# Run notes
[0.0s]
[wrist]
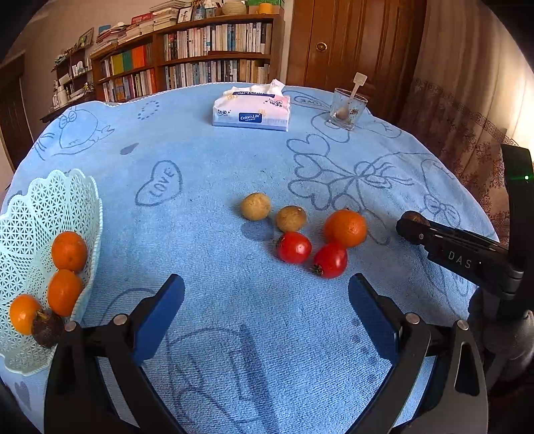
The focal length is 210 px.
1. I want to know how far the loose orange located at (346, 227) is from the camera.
Roughly 16 cm from the viewpoint.
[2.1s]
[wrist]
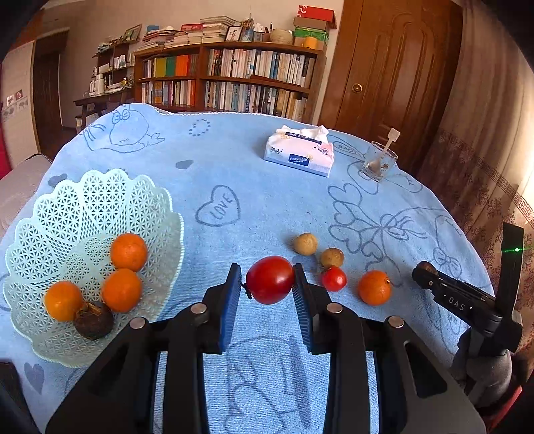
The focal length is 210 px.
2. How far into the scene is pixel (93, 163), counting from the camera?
Depth: 24 cm.
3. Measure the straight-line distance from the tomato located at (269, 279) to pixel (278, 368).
About 10 cm.
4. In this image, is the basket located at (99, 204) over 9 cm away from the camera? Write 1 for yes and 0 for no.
1
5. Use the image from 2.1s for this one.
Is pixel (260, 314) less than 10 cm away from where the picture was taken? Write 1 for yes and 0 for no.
0
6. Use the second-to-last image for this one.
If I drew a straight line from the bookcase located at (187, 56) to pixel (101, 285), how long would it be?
I get 147 cm.
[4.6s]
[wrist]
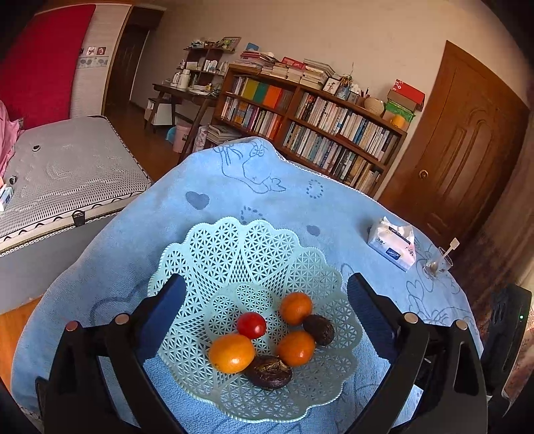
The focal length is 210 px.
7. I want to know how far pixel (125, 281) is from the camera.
About 15 cm.
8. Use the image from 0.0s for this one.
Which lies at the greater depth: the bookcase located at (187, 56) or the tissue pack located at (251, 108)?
My answer is the bookcase.
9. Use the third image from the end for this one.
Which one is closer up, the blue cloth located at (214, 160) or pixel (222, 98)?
Going with the blue cloth located at (214, 160).
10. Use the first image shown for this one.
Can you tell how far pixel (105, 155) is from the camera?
25 cm, roughly.
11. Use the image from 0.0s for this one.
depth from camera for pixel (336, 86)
111 cm.
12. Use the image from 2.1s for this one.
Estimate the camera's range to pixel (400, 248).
27 cm or so.
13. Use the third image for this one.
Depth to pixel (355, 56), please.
104 cm from the camera.
